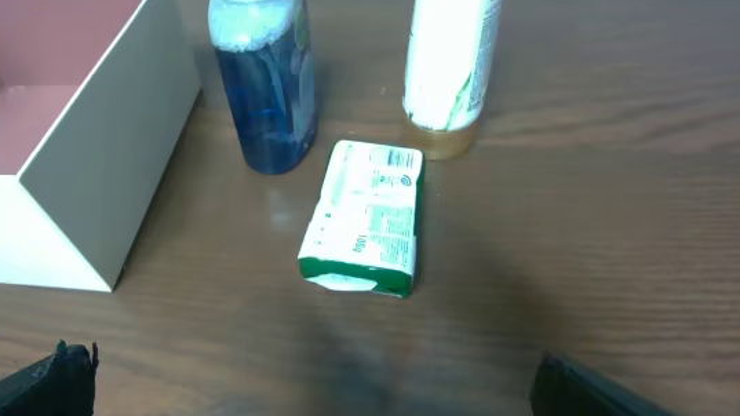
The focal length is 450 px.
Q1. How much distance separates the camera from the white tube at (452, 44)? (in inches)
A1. It's about 9.0 inches away.

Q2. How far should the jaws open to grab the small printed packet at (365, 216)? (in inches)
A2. I'd estimate 2.1 inches.

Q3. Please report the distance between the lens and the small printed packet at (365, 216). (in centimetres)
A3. Close to 22.9 centimetres.

